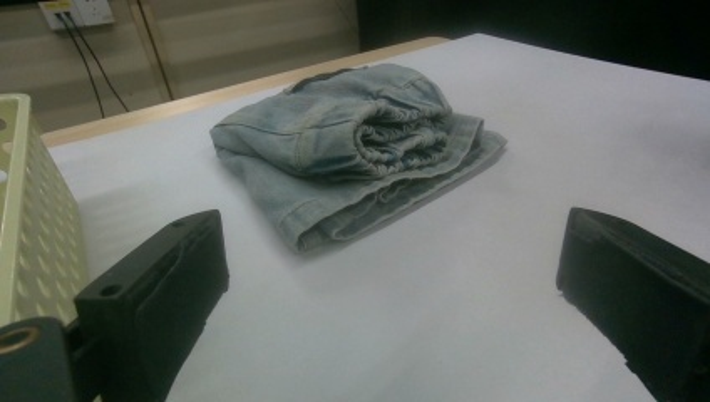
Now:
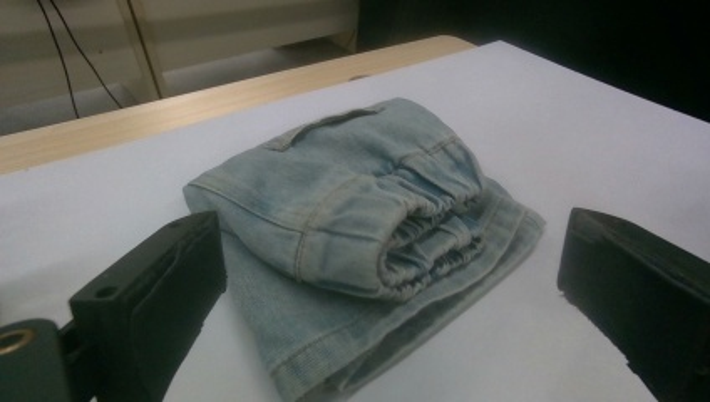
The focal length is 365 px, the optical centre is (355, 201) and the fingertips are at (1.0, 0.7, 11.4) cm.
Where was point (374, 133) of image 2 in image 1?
[357, 79]
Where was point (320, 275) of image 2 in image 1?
[314, 157]
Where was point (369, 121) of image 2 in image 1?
[353, 73]
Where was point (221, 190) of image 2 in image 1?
[240, 121]
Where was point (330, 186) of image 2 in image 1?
[321, 106]
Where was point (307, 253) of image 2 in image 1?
[303, 143]
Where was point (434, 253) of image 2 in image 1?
[404, 146]
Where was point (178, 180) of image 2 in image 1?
[203, 135]
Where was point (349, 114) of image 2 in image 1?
[338, 71]
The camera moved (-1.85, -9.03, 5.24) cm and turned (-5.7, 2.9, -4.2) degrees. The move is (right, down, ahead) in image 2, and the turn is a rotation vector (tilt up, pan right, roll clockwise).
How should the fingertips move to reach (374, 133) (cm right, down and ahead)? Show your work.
Same point in image 1: (357, 79)
Lens distortion: small
Corrected for the turn = (357, 79) rotated by (5.7, -2.9, 4.2) degrees = (349, 37)
Parallax in y = 37 − 133 = -96 px
Pixels from centre = 37 − 201 = -164 px
Depth = (focal length × move down − pixels from centre × move ahead) ÷ parallax = (365 × (-9.03) − (-164) × 5.24) ÷ (-96) = (-3295.95 − (-859.36)) ÷ (-96) = -2436.59 ÷ (-96) = 25.4 cm
Right of the camera = (x − centre x) × depth ÷ focal length = (374 − 355) × 25.4 ÷ 365 = 1.3 cm
Down from the camera = (y − centre y) × depth ÷ focal length = (133 − 201) × 25.4 ÷ 365 = -4.7 cm
Offset = (right, down, depth) − fingertips = (1.3, -4.7, 25.4) − (1.0, 0.7, 11.4) = (0.3, -5.4, 14.0) cm
Between the fingers? no
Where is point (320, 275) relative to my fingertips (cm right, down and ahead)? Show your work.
Same point in image 1: (314, 157)
Lens distortion: small
Corrected for the turn = (314, 157) rotated by (5.7, -2.9, 4.2) degrees = (299, 116)
Parallax in y = 116 − 275 = -159 px
Pixels from centre = 116 − 201 = -85 px
Depth = (focal length × move down − pixels from centre × move ahead) ÷ parallax = (365 × (-9.03) − (-85) × 5.24) ÷ (-159) = (-3295.95 − (-445.4)) ÷ (-159) = -2850.55 ÷ (-159) = 17.9 cm
Right of the camera = (x − centre x) × depth ÷ focal length = (320 − 355) × 17.9 ÷ 365 = -1.7 cm
Down from the camera = (y − centre y) × depth ÷ focal length = (275 − 201) × 17.9 ÷ 365 = 3.6 cm
Offset = (right, down, depth) − fingertips = (-1.7, 3.6, 17.9) − (1.0, 0.7, 11.4) = (-2.7, 2.9, 6.5) cm
Between the fingers? no
